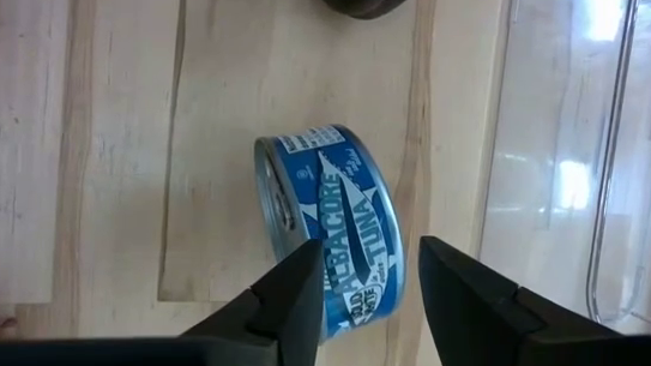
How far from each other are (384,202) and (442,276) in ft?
0.149

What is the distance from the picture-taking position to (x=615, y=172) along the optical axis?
0.858ft

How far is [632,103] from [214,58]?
276 millimetres

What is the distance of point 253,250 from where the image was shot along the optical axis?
201 mm

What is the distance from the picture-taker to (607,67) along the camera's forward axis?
0.254 m

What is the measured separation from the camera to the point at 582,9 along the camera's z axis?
0.246m

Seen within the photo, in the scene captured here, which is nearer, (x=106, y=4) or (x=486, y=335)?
(x=486, y=335)

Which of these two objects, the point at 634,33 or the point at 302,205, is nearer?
the point at 302,205

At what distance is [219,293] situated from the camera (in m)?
0.197

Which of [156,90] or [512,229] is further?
[512,229]

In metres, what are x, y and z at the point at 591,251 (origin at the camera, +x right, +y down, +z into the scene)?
(0.185, 0.047, 0.260)

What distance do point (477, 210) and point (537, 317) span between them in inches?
7.22

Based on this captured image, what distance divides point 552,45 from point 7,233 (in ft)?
1.011

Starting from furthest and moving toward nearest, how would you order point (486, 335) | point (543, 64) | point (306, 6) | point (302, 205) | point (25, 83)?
point (543, 64), point (306, 6), point (25, 83), point (302, 205), point (486, 335)

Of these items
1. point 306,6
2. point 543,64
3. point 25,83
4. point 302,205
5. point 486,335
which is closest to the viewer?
point 486,335

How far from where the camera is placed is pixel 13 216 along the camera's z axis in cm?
17.2

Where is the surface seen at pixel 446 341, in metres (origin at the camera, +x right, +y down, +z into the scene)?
(0.027, 0.035, 0.084)

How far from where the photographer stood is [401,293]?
5.37 inches

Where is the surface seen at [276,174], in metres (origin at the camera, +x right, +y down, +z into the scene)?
(-0.016, -0.003, 0.132)

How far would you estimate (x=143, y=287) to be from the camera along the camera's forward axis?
188mm

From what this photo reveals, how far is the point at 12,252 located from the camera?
0.173 m

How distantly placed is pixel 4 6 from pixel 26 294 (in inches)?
4.81

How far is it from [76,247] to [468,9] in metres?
0.238
